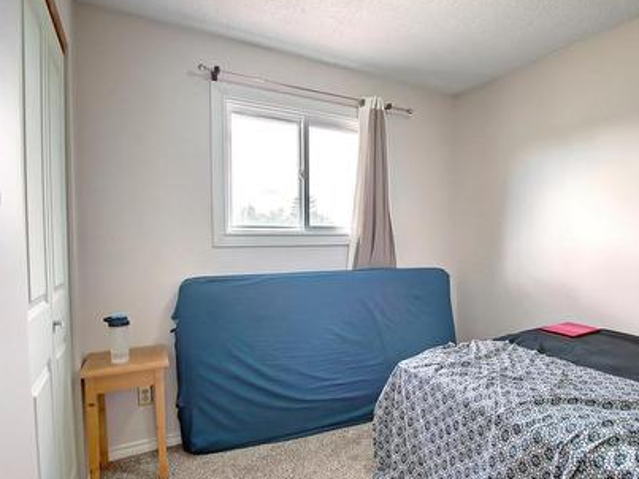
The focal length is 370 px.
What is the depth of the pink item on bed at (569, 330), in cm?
217.6
